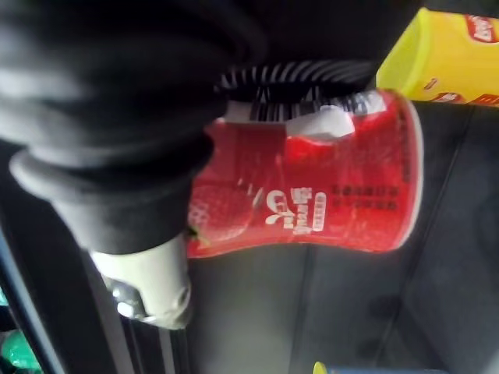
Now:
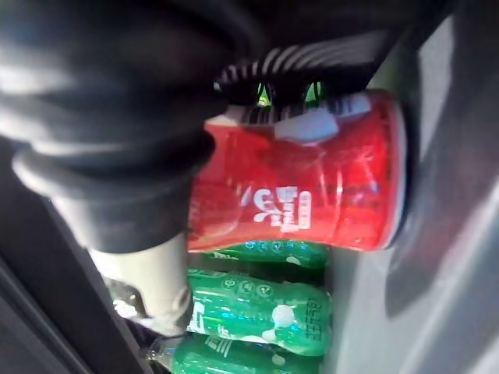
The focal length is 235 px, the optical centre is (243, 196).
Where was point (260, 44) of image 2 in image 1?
on the gripper
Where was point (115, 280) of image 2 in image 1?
on the gripper
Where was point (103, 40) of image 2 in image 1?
on the gripper
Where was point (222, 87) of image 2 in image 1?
on the gripper
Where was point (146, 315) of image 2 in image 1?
on the gripper
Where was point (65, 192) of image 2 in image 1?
on the gripper
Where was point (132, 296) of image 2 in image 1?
on the gripper
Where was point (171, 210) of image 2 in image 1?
on the gripper
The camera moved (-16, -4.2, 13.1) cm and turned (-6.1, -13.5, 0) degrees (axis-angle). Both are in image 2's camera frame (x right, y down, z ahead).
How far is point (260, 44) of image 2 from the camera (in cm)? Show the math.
Same point in image 1: it moves with the camera, so can't triangulate
Depth ≈ 6.0 cm
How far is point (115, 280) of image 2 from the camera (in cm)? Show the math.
Same point in image 1: it moves with the camera, so can't triangulate
Depth ≈ 7.2 cm
